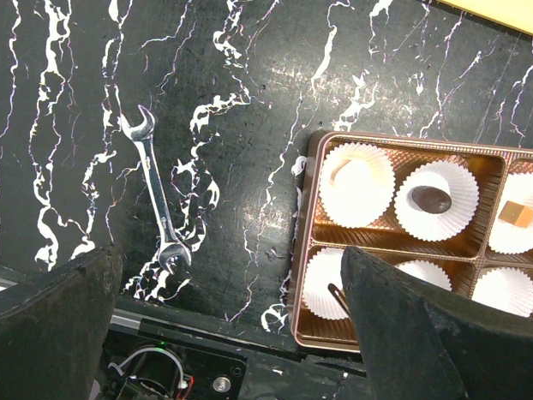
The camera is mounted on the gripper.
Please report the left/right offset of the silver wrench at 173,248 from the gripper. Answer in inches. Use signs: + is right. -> -2.5
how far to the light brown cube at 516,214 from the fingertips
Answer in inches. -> 13.1
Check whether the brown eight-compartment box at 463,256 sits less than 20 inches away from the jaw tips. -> Yes
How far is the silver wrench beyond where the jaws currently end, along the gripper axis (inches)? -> 5.4
